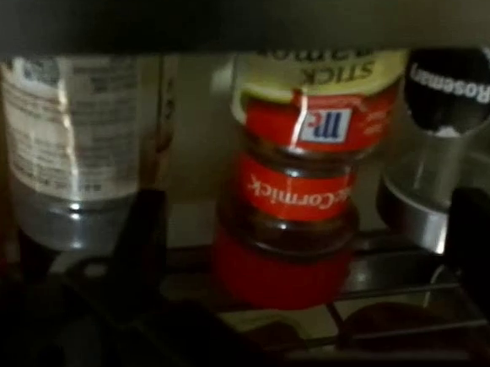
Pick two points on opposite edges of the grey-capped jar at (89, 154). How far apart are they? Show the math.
Real span ≈ 3.8 cm
Edge pixels: (8, 156), (168, 154)
Span in the image = √((168 − 8)² + (156 − 154)²) = 160 px
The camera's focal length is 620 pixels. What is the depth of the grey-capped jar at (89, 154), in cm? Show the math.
Distance = focal length × real span / span in the image = 620 × 3.8 / 160 = 14.7 cm
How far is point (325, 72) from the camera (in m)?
0.129
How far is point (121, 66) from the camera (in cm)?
12.9
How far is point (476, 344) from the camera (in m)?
0.187
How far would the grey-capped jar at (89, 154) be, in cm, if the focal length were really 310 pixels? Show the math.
Distance = focal length × real span / span in the image = 310 × 3.8 / 160 = 7.4 cm
